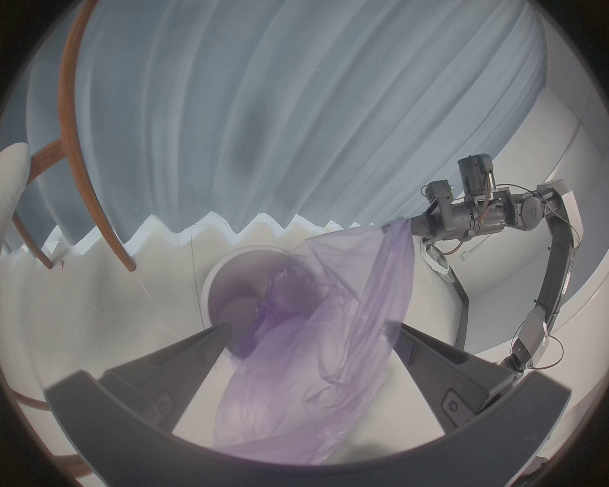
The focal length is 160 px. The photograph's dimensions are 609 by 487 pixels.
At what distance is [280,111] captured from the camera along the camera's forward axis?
284 mm

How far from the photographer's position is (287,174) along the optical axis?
54.7 cm

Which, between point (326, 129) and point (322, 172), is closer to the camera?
point (326, 129)

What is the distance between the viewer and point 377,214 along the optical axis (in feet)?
3.17

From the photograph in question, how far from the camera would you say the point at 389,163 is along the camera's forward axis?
24.85 inches

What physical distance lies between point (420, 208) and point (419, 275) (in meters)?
0.54

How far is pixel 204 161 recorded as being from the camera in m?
0.36

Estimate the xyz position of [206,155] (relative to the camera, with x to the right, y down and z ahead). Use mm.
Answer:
(-248, -226, 352)

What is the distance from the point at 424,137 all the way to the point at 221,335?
861mm

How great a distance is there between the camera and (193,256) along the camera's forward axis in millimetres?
465

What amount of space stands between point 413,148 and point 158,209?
3.200 feet

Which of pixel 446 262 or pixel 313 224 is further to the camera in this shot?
pixel 446 262

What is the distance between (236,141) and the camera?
369 millimetres

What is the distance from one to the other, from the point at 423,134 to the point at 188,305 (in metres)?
1.03

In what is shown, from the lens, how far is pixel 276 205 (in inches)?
25.23

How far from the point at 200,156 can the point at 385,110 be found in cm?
58.1

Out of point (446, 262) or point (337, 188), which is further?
point (446, 262)

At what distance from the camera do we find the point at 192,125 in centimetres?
24.9

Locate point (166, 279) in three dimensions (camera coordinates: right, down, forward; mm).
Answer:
(-394, 103, 379)

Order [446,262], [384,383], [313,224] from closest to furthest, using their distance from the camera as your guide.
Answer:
[384,383], [313,224], [446,262]

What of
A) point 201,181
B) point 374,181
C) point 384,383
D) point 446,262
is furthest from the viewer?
point 446,262

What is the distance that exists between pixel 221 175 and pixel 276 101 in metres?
0.27

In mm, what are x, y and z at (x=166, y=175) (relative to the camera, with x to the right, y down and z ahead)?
(-327, -163, 303)
